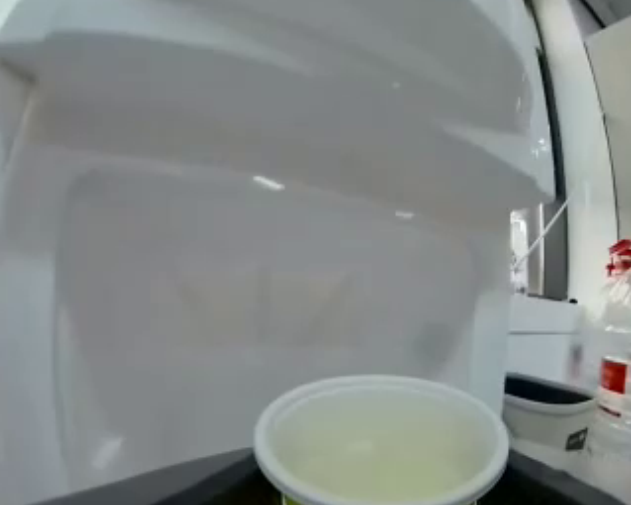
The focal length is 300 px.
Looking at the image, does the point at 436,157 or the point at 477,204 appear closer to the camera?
the point at 436,157

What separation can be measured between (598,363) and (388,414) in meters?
0.702

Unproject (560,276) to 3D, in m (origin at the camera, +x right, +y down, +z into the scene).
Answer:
(1.153, 0.074, 1.125)

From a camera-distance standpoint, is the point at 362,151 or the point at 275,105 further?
the point at 362,151

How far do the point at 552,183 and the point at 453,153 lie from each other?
88 mm

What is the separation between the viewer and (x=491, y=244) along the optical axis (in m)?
0.189

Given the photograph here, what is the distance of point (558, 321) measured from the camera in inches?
26.56

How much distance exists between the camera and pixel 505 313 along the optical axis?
186mm

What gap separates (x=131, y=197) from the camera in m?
0.139

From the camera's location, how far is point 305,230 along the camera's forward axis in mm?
163

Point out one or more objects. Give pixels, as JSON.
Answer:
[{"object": "white water dispenser", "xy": [273, 171]}]

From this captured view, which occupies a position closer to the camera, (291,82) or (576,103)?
(291,82)

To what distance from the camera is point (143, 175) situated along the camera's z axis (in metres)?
0.140

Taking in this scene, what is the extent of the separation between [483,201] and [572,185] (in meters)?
1.514

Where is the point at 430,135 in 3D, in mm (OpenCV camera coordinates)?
(52, -57, 133)

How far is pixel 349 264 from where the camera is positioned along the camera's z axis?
0.549ft

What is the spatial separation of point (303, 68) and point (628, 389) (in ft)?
2.169

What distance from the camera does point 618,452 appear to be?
29.7 centimetres
